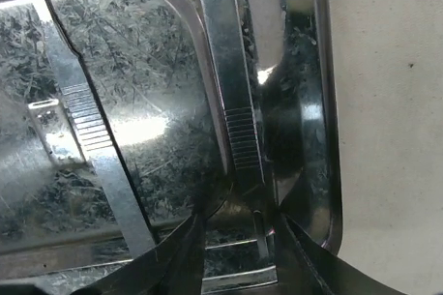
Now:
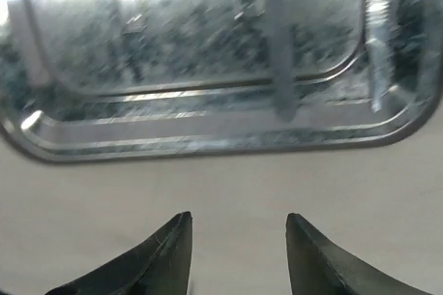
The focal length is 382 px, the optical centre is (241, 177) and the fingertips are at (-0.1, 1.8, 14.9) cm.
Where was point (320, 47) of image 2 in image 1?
[175, 195]
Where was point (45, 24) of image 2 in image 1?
out of view
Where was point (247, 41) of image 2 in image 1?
[78, 194]
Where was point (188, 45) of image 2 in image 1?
[2, 206]
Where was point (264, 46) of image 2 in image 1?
[103, 199]
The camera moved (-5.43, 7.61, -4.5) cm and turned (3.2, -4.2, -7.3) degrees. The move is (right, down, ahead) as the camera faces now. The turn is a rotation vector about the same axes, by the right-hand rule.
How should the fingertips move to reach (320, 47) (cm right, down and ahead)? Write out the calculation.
Same point in image 1: (175, 195)
Lens distortion: small
Corrected for the turn = (175, 195) rotated by (-3.2, 4.2, 7.3) degrees = (200, 209)
Parallax in y = 209 - 47 = 162 px
Pixels from centre = 209 - 177 = 32 px
Depth = (focal length · move down - pixels from centre · move ahead) / parallax = (382 · 7.61 - 32 · (-4.5)) / 162 = (2907.02 - (-144)) / 162 = 3051.02 / 162 = 18.8 cm
Right of the camera = (x - centre x) · depth / focal length = (320 - 241) · 18.8 / 382 = 3.9 cm
Down from the camera = (y - centre y) · depth / focal length = (47 - 177) · 18.8 / 382 = -6.4 cm
From the fingertips = (right, down, depth) - fingertips = (3.9, -6.4, 18.8) - (-0.1, 1.8, 14.9) = (4.0, -8.2, 3.9) cm
Between the fingers? no
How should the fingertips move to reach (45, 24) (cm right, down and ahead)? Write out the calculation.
Same point in image 1: out of view, so can't triangulate
Estimated depth ≈ 19.9 cm
Right of the camera ≈ -10.4 cm
Down from the camera ≈ -8.1 cm
From the fingertips = (right, down, depth) - fingertips = (-10.4, -8.1, 19.9) - (-0.1, 1.8, 14.9) = (-10.3, -9.9, 5.0) cm
Between the fingers? no
